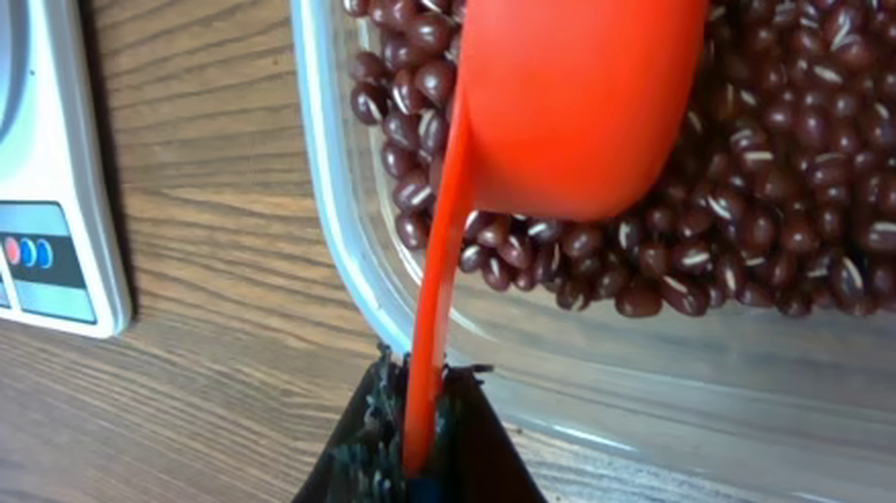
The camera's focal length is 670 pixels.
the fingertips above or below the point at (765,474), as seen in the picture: above
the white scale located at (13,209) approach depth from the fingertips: 17.9 cm
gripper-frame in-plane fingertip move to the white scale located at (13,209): 18.6 cm left, 7.0 cm down
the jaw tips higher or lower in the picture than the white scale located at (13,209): lower
